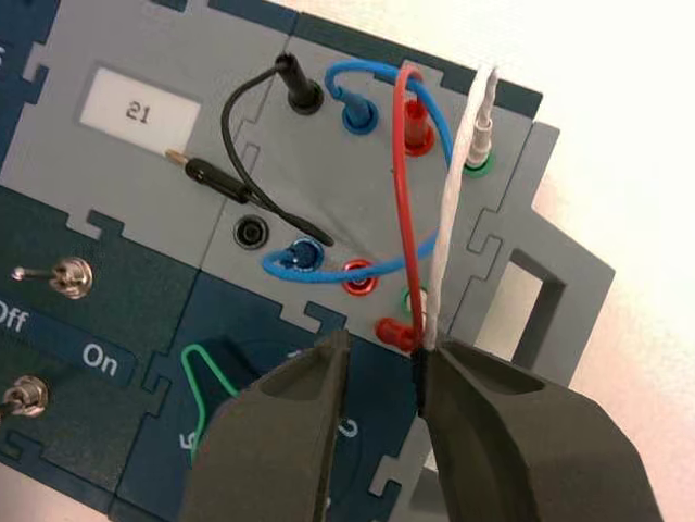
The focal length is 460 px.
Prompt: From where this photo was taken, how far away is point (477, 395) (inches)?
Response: 3in.

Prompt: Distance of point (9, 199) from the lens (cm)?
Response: 20cm.

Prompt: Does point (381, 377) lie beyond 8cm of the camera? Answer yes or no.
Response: Yes.

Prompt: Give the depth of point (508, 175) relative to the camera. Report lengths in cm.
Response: 17cm.

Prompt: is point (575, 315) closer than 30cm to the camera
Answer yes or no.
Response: Yes.

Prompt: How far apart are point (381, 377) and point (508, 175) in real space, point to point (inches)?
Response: 4in.

